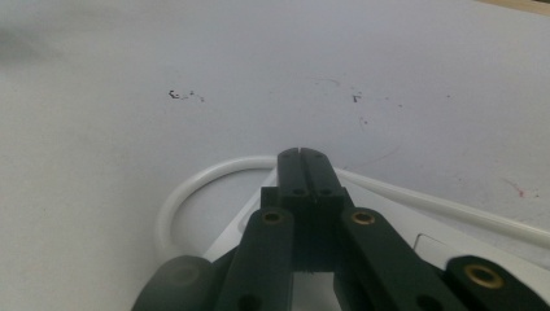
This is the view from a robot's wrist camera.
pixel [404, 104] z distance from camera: 184 millimeters.
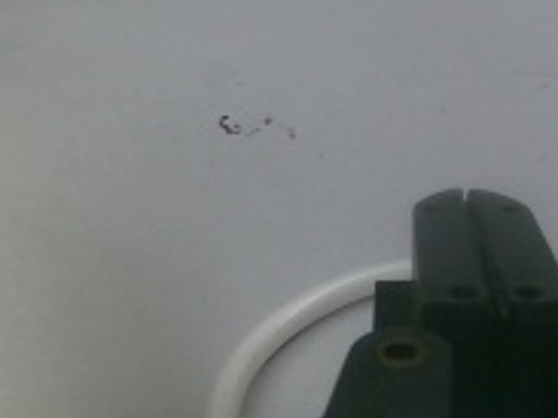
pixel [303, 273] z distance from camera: 173 millimeters.
